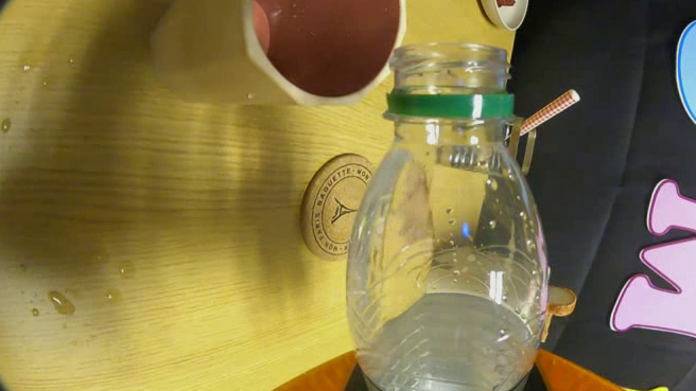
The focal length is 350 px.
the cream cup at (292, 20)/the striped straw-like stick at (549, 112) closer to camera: the cream cup
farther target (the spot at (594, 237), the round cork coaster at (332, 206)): the spot at (594, 237)
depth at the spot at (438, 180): 8.4 cm
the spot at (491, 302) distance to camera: 8.2 cm
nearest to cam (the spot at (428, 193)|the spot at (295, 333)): the spot at (428, 193)
